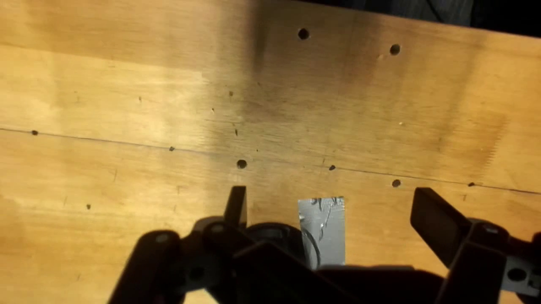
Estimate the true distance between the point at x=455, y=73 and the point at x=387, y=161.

Approximately 3.9 inches.

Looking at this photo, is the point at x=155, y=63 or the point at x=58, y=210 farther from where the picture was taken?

The point at x=58, y=210 lies farther out.

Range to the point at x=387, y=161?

Roughly 12.2 inches from the viewpoint.

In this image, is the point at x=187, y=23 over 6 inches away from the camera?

yes

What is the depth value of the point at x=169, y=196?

Roughly 12.7 inches.

